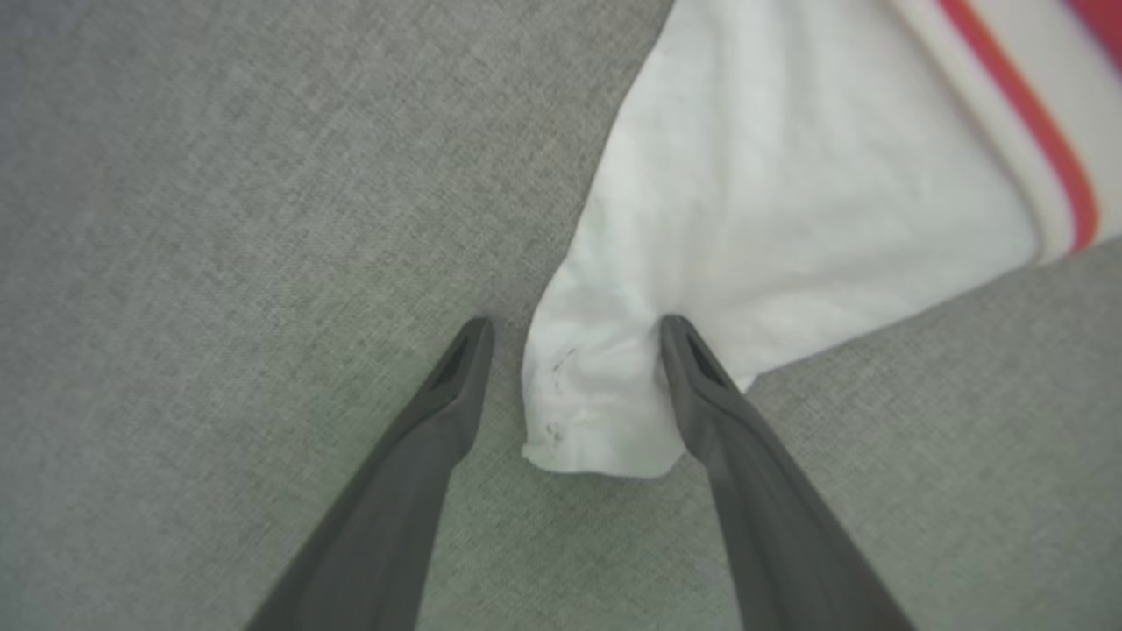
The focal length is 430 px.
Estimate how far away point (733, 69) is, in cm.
8.2
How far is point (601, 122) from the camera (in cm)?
8.6
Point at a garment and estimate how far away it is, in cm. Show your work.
Location: (808, 204)
Endpoints: (663, 33), (829, 346)
Span in the image = √((829 - 663)² + (346 - 33)²) = 354 px
True span ≈ 7.5 cm
Distance = focal length × true span / span in the image = 430 × 7.5 / 354 = 9.1 cm
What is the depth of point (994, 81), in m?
0.079
